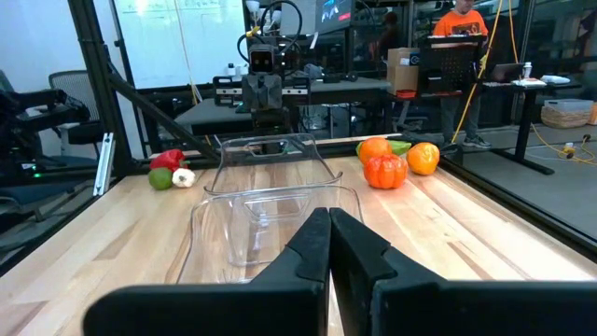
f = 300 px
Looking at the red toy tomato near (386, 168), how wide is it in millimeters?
I'd estimate 79 mm.

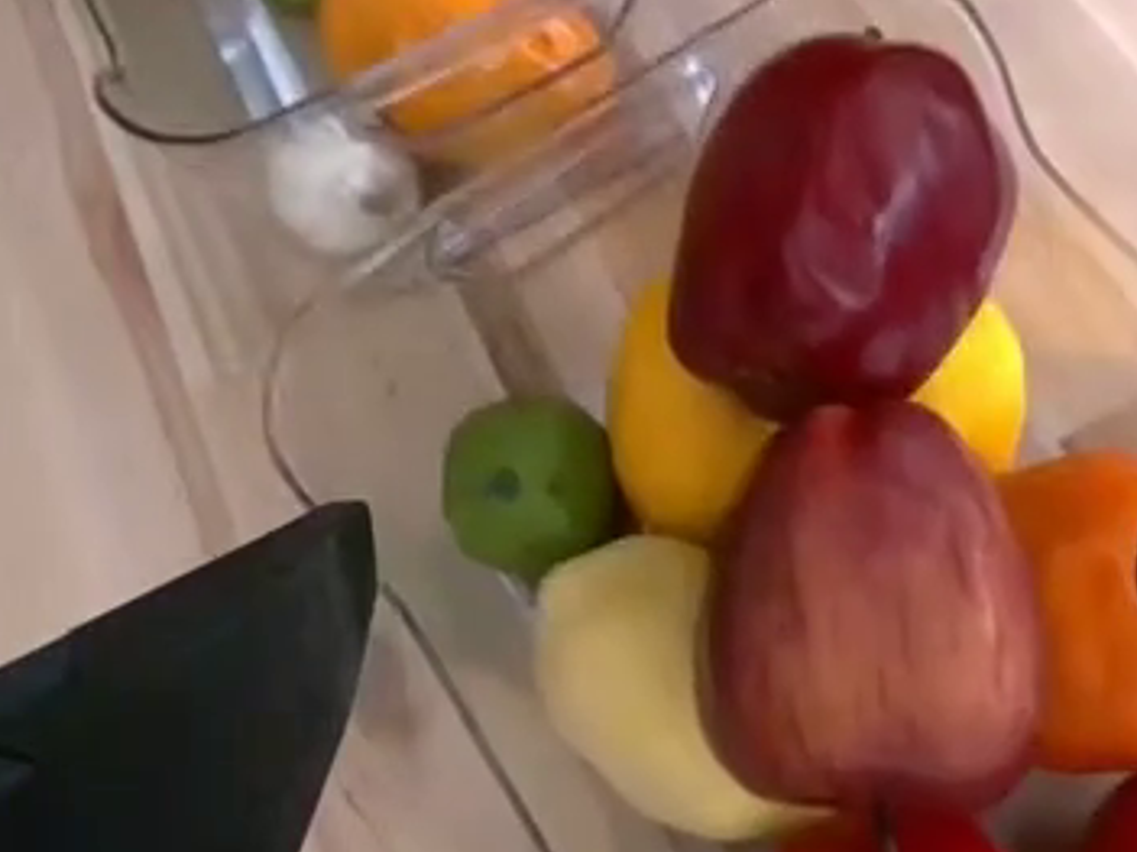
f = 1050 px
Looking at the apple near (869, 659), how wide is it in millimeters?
I'd estimate 56 mm.

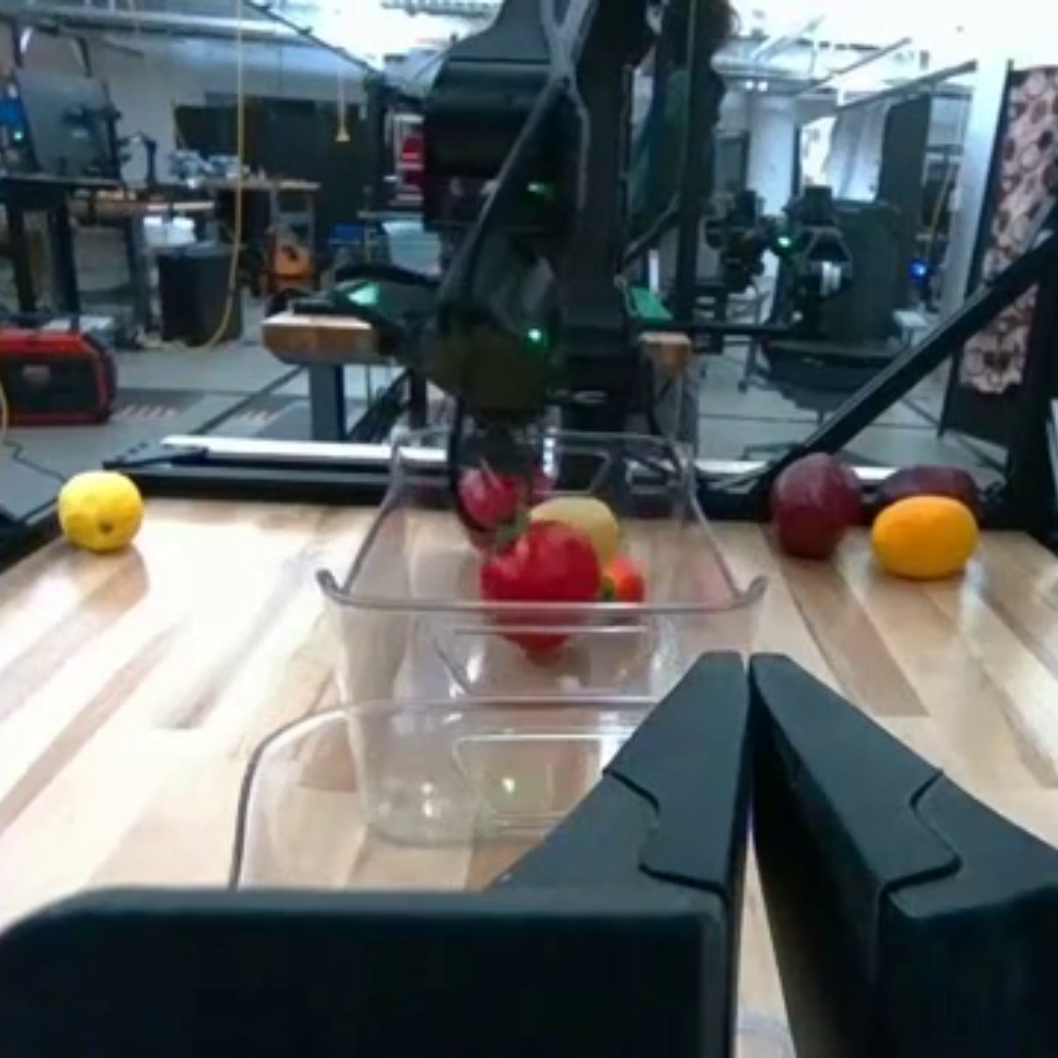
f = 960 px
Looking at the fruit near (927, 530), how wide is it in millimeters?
I'd estimate 74 mm.

